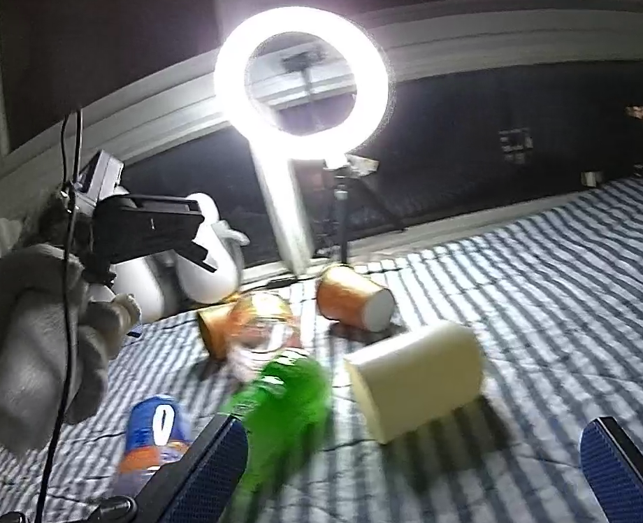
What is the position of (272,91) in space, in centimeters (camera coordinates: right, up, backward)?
(-9.7, 30.0, -72.5)

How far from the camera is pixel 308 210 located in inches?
33.60

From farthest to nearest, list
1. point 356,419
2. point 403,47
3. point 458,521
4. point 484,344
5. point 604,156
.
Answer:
point 604,156 > point 403,47 > point 484,344 > point 356,419 > point 458,521

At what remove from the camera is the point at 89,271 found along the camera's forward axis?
27.7cm

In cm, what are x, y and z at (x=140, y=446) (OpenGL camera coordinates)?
(-15.1, -13.9, -30.0)

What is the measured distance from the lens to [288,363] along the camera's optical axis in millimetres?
365

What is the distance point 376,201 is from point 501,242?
292 mm

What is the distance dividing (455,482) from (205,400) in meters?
0.311

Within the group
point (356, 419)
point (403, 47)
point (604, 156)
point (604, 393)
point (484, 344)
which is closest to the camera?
point (604, 393)

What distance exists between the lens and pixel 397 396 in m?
0.297

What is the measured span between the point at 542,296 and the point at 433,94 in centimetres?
49.7

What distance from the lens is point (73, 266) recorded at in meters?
0.241

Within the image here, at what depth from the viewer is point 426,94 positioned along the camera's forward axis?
78.2cm

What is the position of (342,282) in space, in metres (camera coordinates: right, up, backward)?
(0.025, -0.025, -0.516)

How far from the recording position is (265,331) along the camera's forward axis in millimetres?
427

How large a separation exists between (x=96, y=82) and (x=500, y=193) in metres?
0.897

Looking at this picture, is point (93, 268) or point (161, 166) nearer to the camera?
point (93, 268)

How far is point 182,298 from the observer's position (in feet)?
2.718

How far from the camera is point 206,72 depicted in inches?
29.23

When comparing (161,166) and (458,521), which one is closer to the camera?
(458,521)

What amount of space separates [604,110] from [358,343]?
2.502ft

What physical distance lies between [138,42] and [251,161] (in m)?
0.366
